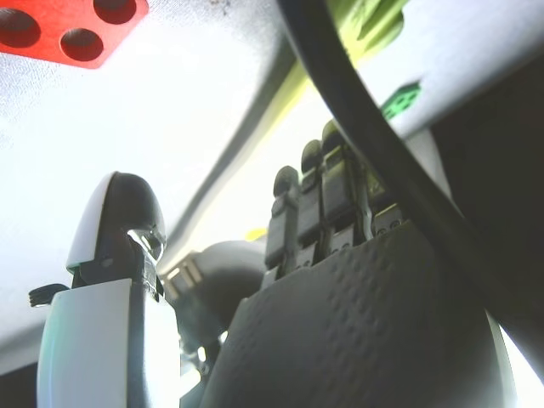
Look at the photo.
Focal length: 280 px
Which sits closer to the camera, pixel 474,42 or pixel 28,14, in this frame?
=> Pixel 28,14 is closer.
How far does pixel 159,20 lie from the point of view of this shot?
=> About 4.9 inches from the camera.
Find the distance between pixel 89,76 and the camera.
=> Depth: 5.1 inches.
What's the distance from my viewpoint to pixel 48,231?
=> Depth: 8.6 inches.
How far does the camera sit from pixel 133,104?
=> The camera is 6.1 inches from pixel 133,104.
